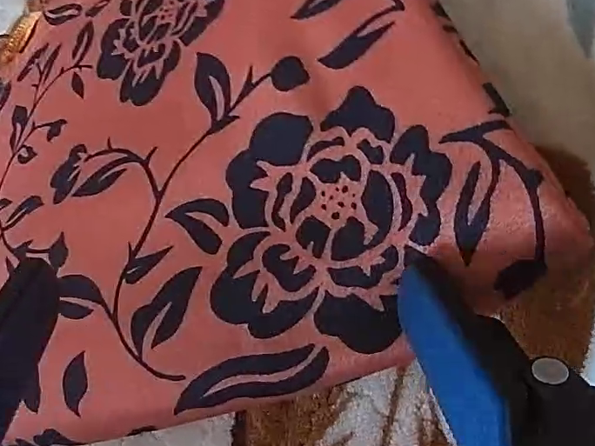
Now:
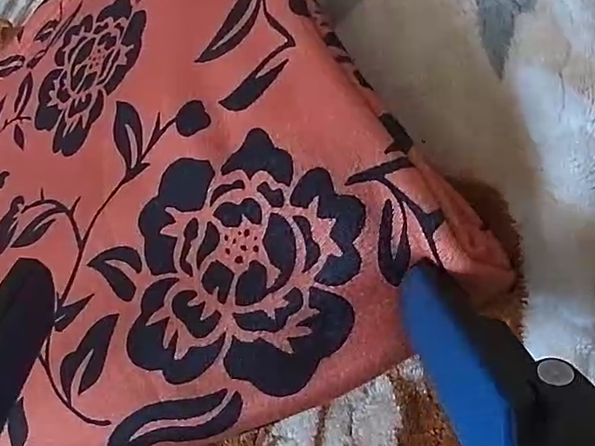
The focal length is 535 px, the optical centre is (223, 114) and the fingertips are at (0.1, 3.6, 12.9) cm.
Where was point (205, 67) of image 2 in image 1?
[302, 24]
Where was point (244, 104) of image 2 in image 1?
[344, 63]
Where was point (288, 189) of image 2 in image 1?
[388, 146]
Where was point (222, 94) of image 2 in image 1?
[321, 51]
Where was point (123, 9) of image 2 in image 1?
out of view
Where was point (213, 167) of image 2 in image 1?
[311, 123]
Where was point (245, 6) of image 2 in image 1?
out of view
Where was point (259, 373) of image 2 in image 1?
[348, 329]
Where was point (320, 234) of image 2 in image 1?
[412, 192]
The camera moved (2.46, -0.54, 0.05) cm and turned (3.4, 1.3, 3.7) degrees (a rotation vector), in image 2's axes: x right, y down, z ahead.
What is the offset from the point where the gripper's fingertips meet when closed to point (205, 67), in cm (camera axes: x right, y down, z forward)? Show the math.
Same point in image 1: (302, 24)
Lens distortion: small
Corrected for the turn = (302, 24) rotated by (-3.4, -1.3, -3.7) degrees = (284, 52)
Shift in x = 284 - 205 = 79 px
Pixels from centre = 284 - 223 = 61 px
Depth = (focal length * move right - pixels from centre * move ahead) / shift = (535 * 2.46 - 61 * 0.05) / 79 = (1316.1 - 3.05) / 79 = 1313.05 / 79 = 16.6 cm
Right of the camera = (x - centre x) * depth / focal length = (205 - 223) * 16.6 / 535 = -0.6 cm
Down from the camera = (y - centre y) * depth / focal length = (67 - 114) * 16.6 / 535 = -1.5 cm
From the fingertips = (right, down, depth) - fingertips = (-0.6, -1.5, 16.6) - (0.1, 3.6, 12.9) = (-0.7, -5.1, 3.7) cm
Between the fingers? no
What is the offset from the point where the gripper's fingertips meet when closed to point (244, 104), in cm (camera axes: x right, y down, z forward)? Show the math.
Same point in image 1: (344, 63)
Lens distortion: small
Corrected for the turn = (344, 63) rotated by (-3.4, -1.3, -3.7) degrees = (328, 88)
Shift in x = 328 - 244 = 84 px
Pixels from centre = 328 - 223 = 105 px
Depth = (focal length * move right - pixels from centre * move ahead) / shift = (535 * 2.46 - 105 * 0.05) / 84 = (1316.1 - 5.25) / 84 = 1310.85 / 84 = 15.6 cm
Right of the camera = (x - centre x) * depth / focal length = (244 - 223) * 15.6 / 535 = 0.6 cm
Down from the camera = (y - centre y) * depth / focal length = (104 - 114) * 15.6 / 535 = -0.3 cm
From the fingertips = (right, down, depth) - fingertips = (0.6, -0.3, 15.6) - (0.1, 3.6, 12.9) = (0.5, -3.9, 2.7) cm
Between the fingers? no
